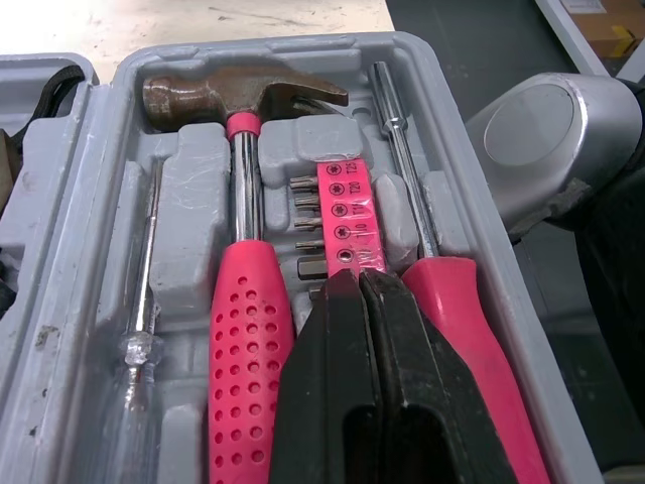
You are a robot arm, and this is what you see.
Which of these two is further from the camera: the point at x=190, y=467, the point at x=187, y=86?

point at x=187, y=86

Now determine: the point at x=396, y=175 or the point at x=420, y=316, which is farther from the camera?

point at x=396, y=175

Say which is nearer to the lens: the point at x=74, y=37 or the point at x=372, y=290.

point at x=372, y=290

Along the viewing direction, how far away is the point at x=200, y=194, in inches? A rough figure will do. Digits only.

5

